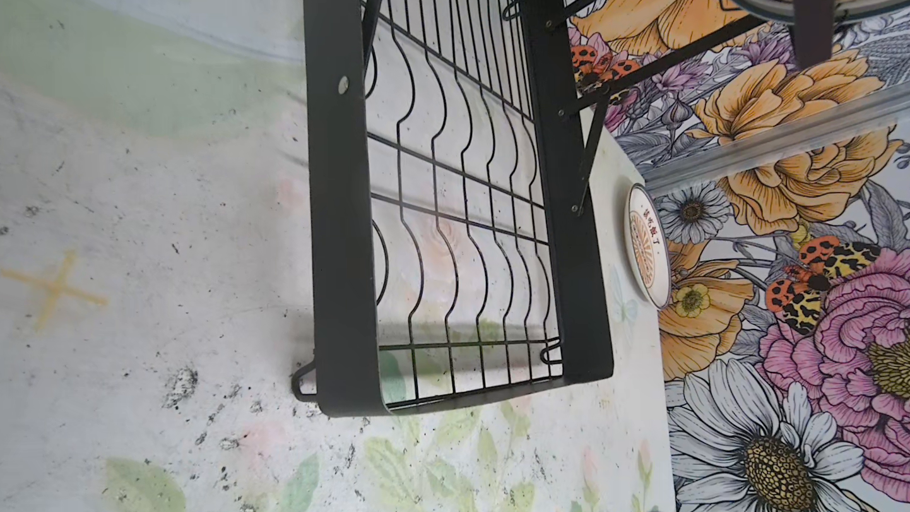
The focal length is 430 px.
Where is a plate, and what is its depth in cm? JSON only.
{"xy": [642, 225], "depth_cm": 74.1}
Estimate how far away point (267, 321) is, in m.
0.228
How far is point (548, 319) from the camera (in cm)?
41.4
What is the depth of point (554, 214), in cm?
42.9
